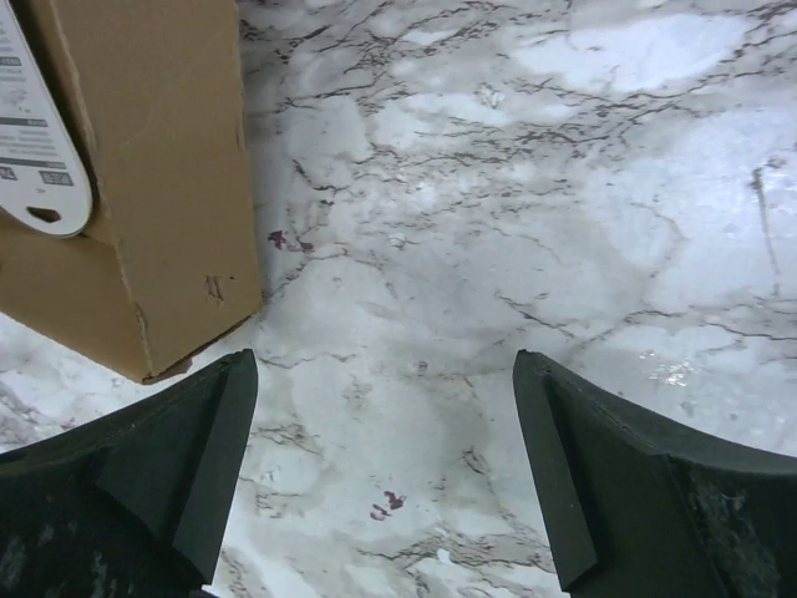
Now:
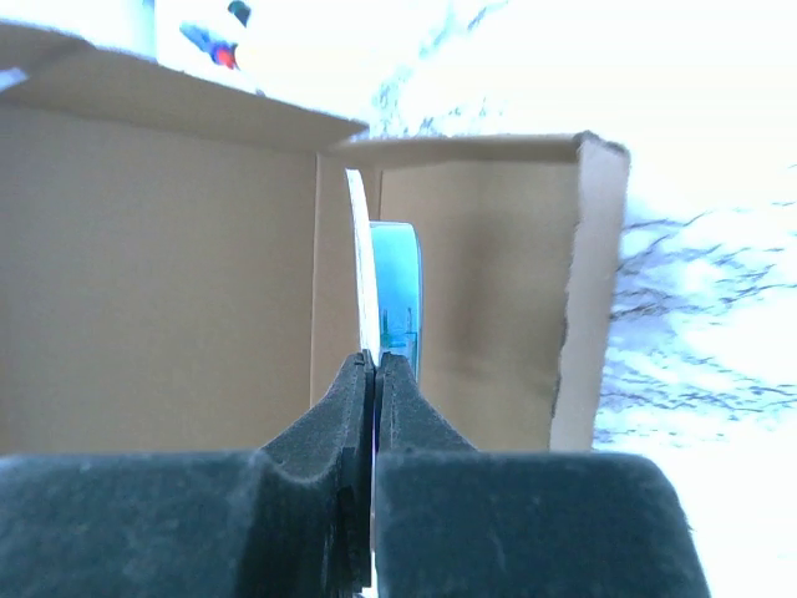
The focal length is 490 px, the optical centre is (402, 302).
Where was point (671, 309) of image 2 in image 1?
[502, 24]
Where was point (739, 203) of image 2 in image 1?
out of view
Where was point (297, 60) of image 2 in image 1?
out of view
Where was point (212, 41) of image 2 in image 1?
out of view
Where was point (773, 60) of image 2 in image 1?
out of view
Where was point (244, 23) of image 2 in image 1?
out of view
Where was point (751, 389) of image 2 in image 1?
[596, 110]
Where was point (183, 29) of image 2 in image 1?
out of view
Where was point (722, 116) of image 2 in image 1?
out of view
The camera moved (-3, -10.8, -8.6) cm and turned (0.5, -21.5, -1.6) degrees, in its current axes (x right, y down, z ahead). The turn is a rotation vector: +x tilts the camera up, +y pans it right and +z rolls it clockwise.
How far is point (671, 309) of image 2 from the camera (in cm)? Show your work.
In image 1: (502, 24)
Lens distortion: small
Without the rotation = (502, 24) rotated by (-0.5, 21.5, 1.6) degrees = (729, -11)
Parallax in y = -11 - 309 = -320 px
Pixels from centre = -11 - 302 = -313 px
Depth = (focal length * move down - pixels from centre * move ahead) / parallax = (490 * (-10.8) - (-313) * (-8.6)) / (-320) = (-5292 - 2691.8) / (-320) = -7983.8 / (-320) = 24.9 cm
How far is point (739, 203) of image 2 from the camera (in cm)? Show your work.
In image 1: out of view, so can't triangulate
Estimated depth ~ 22.3 cm
